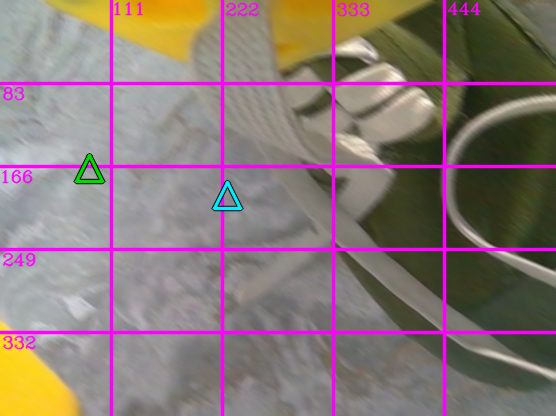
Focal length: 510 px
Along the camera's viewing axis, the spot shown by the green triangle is 13 inches out.
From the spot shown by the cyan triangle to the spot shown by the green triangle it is 5 inches.
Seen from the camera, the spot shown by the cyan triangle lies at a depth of 11 inches.
